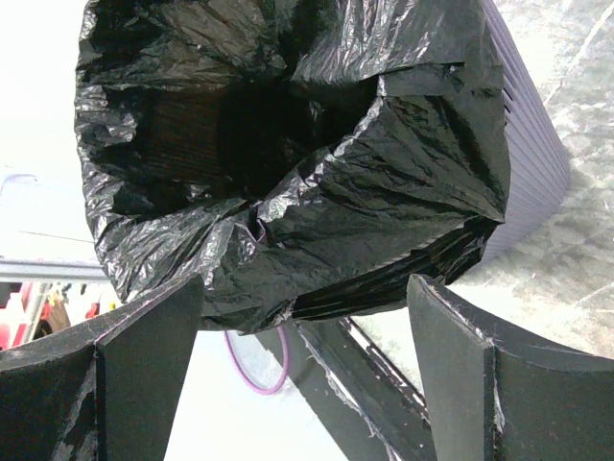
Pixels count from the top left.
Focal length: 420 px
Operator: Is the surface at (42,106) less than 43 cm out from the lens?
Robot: No.
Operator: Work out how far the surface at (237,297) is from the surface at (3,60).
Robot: About 60.4 cm apart.
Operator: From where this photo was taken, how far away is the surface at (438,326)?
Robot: The depth is 10.9 cm.
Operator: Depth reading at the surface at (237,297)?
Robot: 17.7 cm, roughly.
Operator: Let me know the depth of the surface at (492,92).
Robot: Somewhere near 14.0 cm.
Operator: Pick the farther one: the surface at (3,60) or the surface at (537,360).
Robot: The surface at (3,60) is the farther one.
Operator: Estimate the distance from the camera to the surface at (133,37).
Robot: The surface at (133,37) sits about 29.6 cm away.
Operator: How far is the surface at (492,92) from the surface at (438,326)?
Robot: Approximately 8.4 cm.
